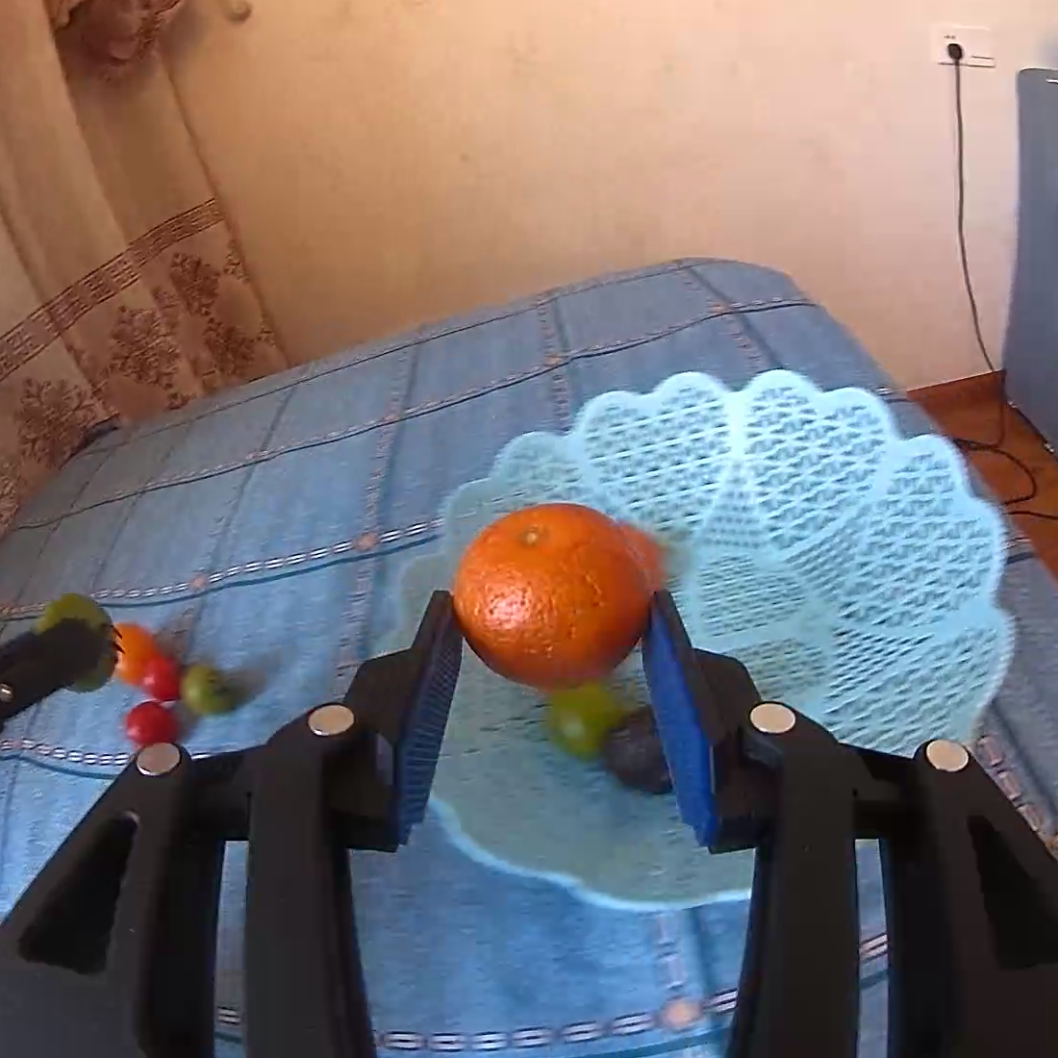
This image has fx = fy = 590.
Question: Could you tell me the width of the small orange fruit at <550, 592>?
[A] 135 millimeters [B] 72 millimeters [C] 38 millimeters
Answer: C

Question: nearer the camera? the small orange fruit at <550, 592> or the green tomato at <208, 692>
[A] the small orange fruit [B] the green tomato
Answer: A

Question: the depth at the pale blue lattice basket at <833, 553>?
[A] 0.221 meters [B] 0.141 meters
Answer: A

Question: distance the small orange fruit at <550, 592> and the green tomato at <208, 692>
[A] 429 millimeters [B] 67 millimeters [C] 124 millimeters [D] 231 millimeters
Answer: D

